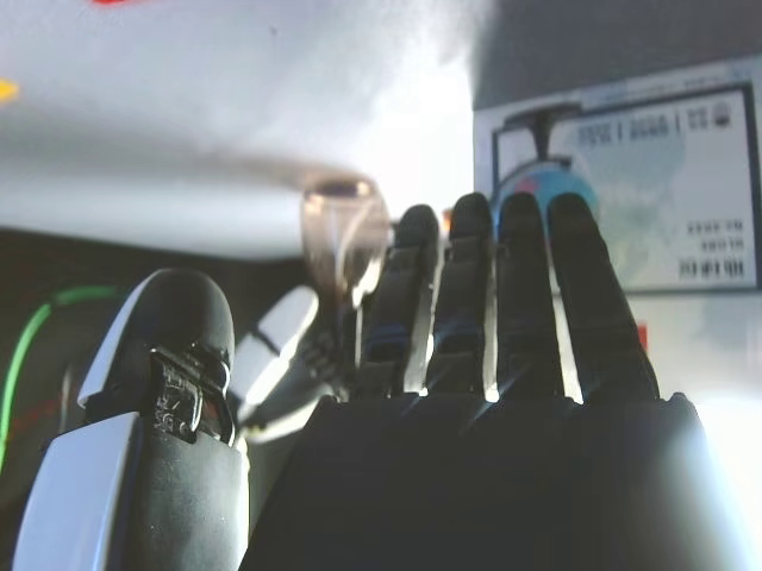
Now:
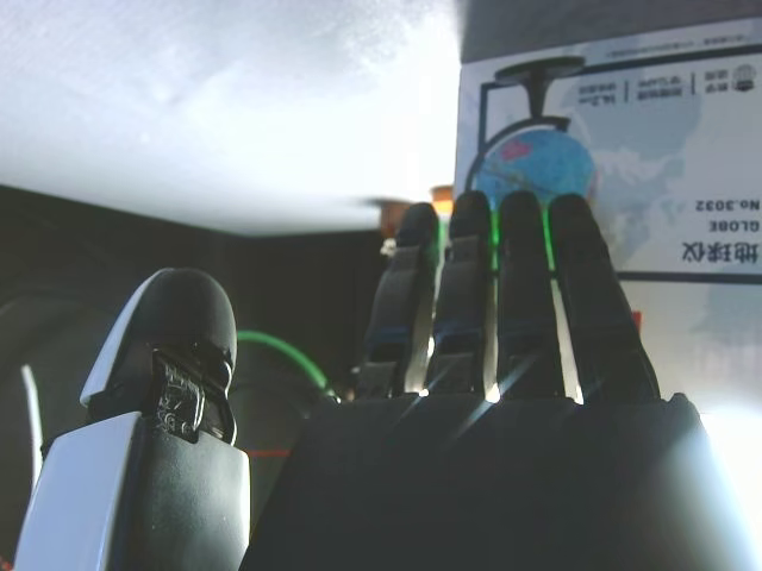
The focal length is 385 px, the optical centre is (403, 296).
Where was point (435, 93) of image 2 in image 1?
[445, 133]
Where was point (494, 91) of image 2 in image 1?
[504, 135]
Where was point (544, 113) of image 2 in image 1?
[550, 153]
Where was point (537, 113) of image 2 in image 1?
[543, 153]
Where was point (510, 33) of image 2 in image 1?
[515, 83]
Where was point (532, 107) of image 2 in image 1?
[539, 148]
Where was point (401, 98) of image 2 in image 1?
[414, 138]
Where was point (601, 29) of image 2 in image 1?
[595, 77]
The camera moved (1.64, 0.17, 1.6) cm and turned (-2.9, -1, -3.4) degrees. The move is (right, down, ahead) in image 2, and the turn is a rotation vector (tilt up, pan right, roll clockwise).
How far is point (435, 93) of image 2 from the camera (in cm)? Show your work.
Same point in image 1: (445, 133)
Lens distortion: small
With the camera's turn undone = (445, 133) rotated by (2.9, 1, 3.4) degrees = (463, 112)
Shift in x = 463 - 435 = 28 px
Pixels from centre = 463 - 403 = 60 px
Depth = (focal length * move right - pixels from centre * move ahead) / shift = (385 * 1.64 - 60 * 1.6) / 28 = (631.4 - 96) / 28 = 535.4 / 28 = 19.1 cm
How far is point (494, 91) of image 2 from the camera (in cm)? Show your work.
Same point in image 1: (504, 135)
Lens distortion: small
With the camera's turn undone = (504, 135) rotated by (2.9, 1, 3.4) degrees = (524, 117)
Shift in x = 524 - 494 = 30 px
Pixels from centre = 524 - 403 = 121 px
Depth = (focal length * move right - pixels from centre * move ahead) / shift = (385 * 1.64 - 121 * 1.6) / 30 = (631.4 - 193.6) / 30 = 437.8 / 30 = 14.6 cm
